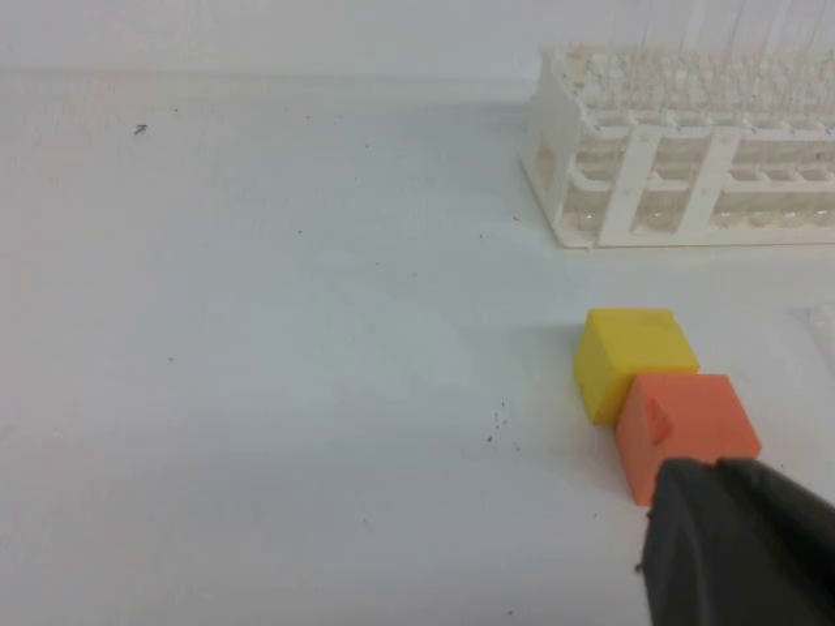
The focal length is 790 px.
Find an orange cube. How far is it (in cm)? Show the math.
Location: (692, 416)
Opposite edges: (618, 450), (738, 397)
Size in pixels = sqrt((738 - 618)**2 + (450 - 397)**2) = 131 px
Real size ~ 4.5 cm
Distance from the camera = focal length * real size / size in pixels = 790 * 4.5 / 131 = 27.1 cm
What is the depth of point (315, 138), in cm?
47.5
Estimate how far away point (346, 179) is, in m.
0.440
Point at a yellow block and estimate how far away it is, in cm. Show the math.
Location: (628, 342)
Opposite edges: (577, 380), (678, 326)
Size in pixels = sqrt((678 - 577)**2 + (380 - 326)**2) = 115 px
Real size ~ 4.4 cm
Distance from the camera = focal length * real size / size in pixels = 790 * 4.4 / 115 = 30.2 cm
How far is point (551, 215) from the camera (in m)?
0.405
